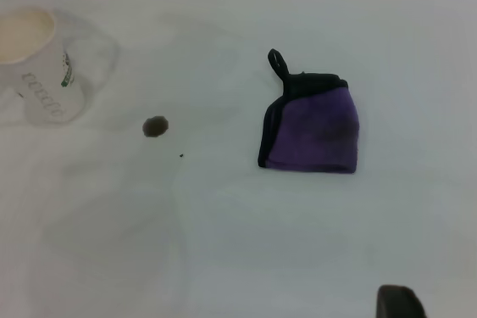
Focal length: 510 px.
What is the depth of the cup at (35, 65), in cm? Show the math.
Actual size ≈ 13.3 cm
Edge pixels: (15, 11), (57, 124)
Size in pixels = √((57 - 15)² + (124 - 11)²) = 121 px
Depth = focal length × actual size / size in pixels = 510 × 13.3 / 121 = 56.1 cm
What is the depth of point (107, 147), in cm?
60.7
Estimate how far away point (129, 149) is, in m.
0.602
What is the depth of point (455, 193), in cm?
53.0
